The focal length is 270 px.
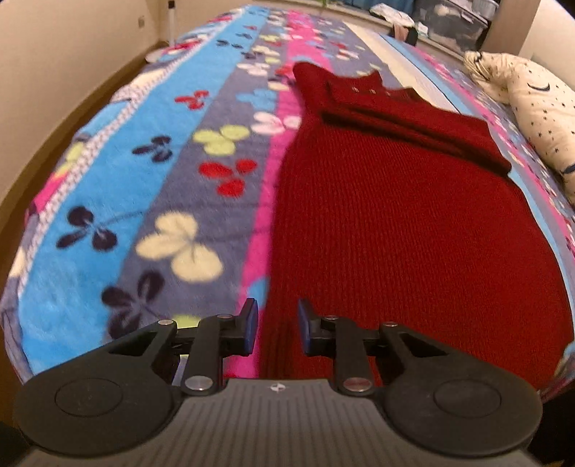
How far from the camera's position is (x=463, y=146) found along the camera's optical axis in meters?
0.394

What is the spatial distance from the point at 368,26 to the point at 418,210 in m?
2.053

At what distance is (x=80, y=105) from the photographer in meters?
1.006

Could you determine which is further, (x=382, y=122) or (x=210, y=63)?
(x=210, y=63)

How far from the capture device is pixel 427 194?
0.313 m

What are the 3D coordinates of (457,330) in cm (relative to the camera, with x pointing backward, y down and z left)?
(-20.7, 9.0, -16.2)

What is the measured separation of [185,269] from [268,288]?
69mm

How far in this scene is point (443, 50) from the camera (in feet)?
5.122

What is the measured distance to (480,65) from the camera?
107.6 centimetres

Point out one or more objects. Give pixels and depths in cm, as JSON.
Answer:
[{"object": "dark red knit sweater", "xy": [403, 214], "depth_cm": 28.2}]

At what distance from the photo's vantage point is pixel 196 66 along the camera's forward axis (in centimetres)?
43.9

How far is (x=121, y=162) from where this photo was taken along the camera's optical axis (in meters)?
0.258

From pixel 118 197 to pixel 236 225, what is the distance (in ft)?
0.418

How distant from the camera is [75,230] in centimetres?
20.1

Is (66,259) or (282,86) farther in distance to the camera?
(282,86)

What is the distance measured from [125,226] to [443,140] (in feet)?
1.568

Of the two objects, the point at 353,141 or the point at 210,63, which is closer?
the point at 353,141

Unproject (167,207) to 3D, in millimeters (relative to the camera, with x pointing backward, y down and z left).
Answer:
(-234, -24, 112)
